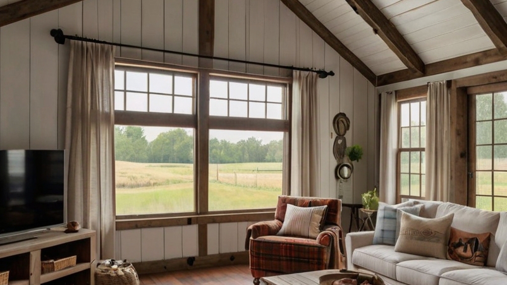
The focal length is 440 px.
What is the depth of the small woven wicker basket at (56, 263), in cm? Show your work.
Opposite edges: (41, 267), (76, 262)
True size ~ 29.1 cm
Apparent size = sqrt((76 - 41)**2 + (267 - 262)**2) = 35 px
Depth = focal length * true size / apparent size = 440 * 29.1 / 35 = 365.8 cm
